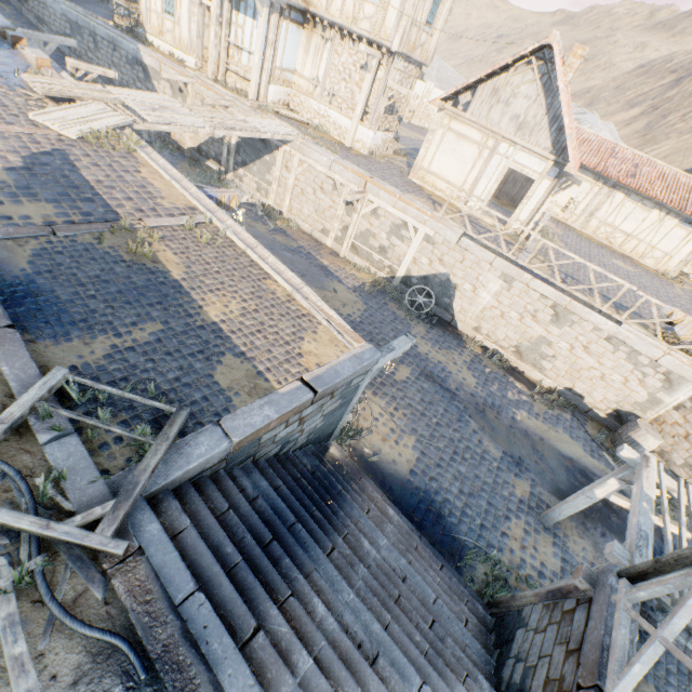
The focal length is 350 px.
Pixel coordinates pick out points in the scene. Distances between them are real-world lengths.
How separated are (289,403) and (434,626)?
391 cm

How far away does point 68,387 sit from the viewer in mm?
3777

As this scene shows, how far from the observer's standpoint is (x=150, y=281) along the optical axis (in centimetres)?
562

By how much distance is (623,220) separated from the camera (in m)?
19.9

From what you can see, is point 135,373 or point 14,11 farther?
point 14,11

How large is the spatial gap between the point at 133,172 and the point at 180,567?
27.6 ft

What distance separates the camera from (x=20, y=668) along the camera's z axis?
93.9 inches

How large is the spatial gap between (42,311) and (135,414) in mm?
2070

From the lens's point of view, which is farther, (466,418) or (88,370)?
(466,418)

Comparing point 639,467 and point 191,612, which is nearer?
point 191,612

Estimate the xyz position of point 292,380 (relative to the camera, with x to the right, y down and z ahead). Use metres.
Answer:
(-0.79, 0.50, 5.12)

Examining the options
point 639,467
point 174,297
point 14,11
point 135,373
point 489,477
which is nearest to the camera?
point 135,373

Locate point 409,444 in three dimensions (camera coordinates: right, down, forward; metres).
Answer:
(1.68, 2.63, 9.19)

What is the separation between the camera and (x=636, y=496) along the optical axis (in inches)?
243

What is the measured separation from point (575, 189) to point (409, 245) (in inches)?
545

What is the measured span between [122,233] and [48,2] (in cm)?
2351

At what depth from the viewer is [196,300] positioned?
5.66m

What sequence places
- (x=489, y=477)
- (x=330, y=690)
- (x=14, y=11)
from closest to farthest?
(x=330, y=690) < (x=489, y=477) < (x=14, y=11)

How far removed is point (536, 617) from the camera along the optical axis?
17.5ft

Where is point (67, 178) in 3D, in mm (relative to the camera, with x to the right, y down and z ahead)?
(-5532, -3319, 6875)

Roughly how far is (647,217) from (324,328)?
22.7 m

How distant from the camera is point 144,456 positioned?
368cm

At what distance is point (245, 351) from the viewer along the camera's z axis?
5.22 metres
